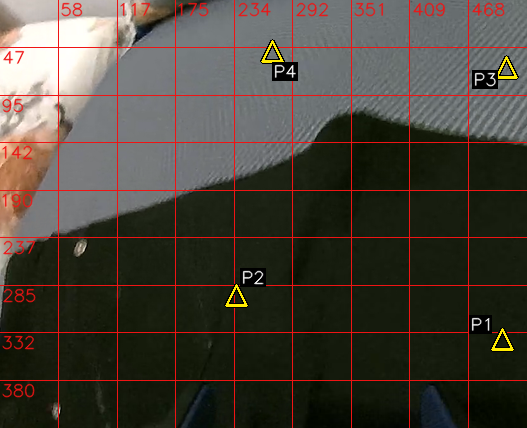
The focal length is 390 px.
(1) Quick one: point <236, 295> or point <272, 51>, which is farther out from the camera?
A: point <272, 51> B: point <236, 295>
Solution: A
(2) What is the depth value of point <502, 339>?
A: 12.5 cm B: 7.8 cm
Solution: A
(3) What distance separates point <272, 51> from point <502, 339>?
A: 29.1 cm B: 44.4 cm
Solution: A
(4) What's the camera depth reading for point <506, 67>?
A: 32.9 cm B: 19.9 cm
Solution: B
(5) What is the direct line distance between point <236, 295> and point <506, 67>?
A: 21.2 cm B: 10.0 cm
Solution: A
